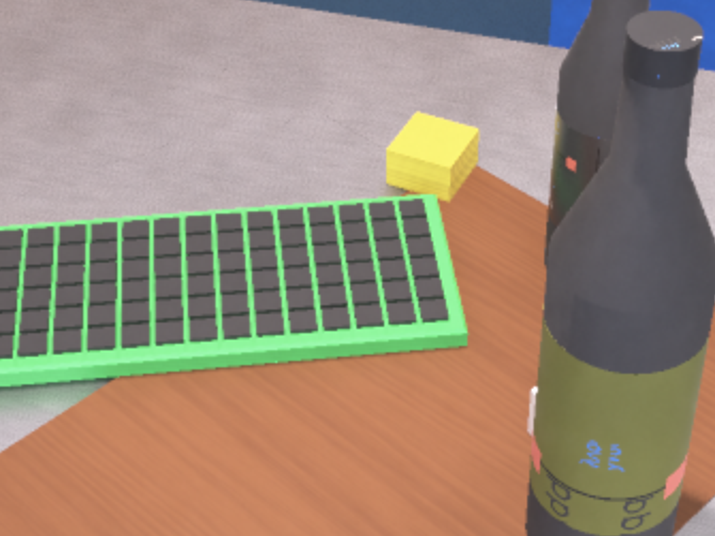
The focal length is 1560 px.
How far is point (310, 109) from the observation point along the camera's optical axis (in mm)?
1089

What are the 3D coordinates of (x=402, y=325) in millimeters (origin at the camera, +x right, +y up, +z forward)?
(26, -33, 899)

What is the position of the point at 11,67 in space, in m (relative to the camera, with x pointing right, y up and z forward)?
(-0.247, 0.144, 1.133)

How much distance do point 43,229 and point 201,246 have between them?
9.9 cm

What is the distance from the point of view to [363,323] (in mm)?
896

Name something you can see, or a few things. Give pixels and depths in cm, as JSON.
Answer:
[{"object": "bottle", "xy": [626, 329], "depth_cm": 65.7}]

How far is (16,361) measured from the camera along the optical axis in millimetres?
882

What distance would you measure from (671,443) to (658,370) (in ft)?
0.179

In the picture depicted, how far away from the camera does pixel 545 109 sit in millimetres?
1086

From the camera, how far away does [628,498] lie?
2.388ft

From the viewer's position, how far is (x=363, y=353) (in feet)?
2.944

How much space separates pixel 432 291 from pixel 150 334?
0.540 ft

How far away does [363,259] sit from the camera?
939 mm

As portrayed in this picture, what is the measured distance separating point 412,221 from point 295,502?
0.728ft

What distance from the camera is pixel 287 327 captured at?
2.949 ft
